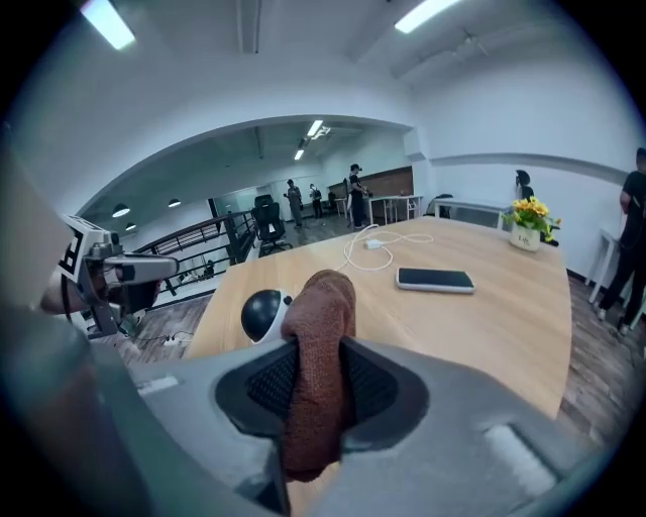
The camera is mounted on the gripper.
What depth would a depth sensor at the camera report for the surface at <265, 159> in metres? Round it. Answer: 5.1 metres
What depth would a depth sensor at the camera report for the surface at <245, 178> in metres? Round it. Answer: 5.2 metres
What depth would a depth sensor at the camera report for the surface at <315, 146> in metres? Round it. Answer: 5.2 metres
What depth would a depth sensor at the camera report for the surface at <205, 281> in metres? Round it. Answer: 2.1 metres
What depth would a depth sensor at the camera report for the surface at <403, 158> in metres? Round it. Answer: 2.9 metres
